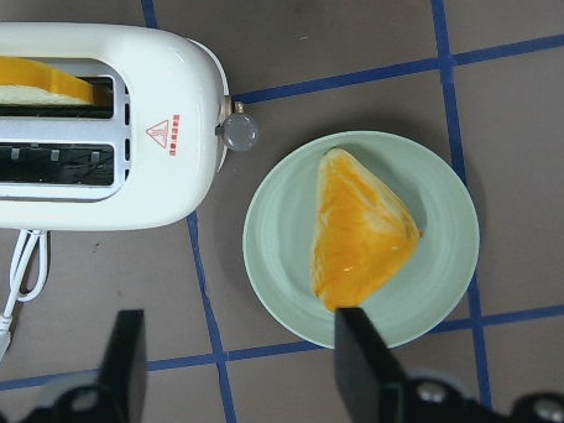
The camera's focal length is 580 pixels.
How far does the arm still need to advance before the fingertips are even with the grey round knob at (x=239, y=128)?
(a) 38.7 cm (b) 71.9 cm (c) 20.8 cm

(c)

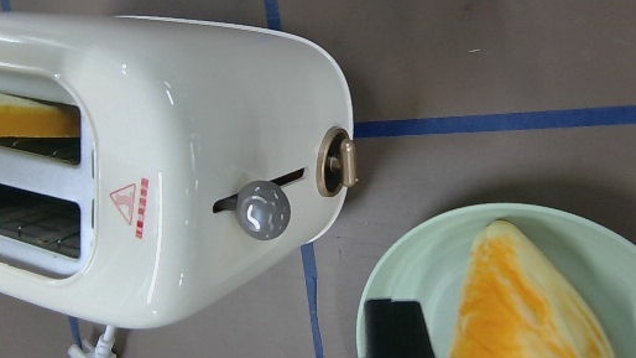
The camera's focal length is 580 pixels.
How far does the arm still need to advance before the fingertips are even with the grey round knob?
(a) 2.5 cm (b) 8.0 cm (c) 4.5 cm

(b)

